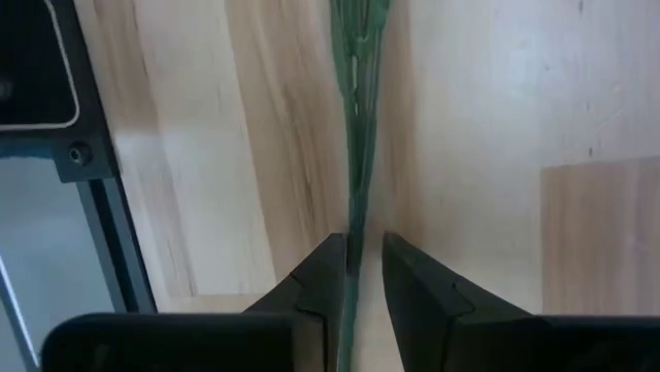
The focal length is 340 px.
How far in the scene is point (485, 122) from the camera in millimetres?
77

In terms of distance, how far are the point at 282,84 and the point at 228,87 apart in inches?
0.58

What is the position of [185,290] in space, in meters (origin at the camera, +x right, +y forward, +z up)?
(-0.047, 0.107, -0.033)

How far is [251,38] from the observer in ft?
0.26

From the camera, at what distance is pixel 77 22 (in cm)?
9.6

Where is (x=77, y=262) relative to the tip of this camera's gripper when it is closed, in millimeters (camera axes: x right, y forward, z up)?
(-95, 1, -7)

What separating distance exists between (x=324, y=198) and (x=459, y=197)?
3.4 cm

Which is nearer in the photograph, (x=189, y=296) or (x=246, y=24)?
(x=246, y=24)

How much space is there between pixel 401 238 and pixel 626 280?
5.3cm

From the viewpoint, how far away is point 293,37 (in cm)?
7.8

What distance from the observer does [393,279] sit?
0.292ft

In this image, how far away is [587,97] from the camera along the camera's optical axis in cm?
7.2

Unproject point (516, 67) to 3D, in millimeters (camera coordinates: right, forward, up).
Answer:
(41, 73, 26)

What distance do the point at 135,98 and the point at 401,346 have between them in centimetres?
10.0

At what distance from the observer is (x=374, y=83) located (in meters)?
0.08

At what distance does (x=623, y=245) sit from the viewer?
7.8 cm

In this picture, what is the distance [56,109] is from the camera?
94 millimetres

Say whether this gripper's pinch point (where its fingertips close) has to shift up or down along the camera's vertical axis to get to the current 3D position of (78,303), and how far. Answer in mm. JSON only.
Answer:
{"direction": "down", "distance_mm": 22}

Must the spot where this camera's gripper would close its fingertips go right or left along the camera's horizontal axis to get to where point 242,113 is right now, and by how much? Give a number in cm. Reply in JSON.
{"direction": "left", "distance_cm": 3.3}

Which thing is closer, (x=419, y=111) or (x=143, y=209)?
(x=419, y=111)

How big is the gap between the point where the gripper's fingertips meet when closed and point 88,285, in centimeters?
9.4

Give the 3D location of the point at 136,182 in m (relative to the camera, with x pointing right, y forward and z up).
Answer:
(-0.060, 0.103, 0.002)

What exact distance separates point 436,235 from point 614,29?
0.06 m

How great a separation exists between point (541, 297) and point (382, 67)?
7.0 centimetres
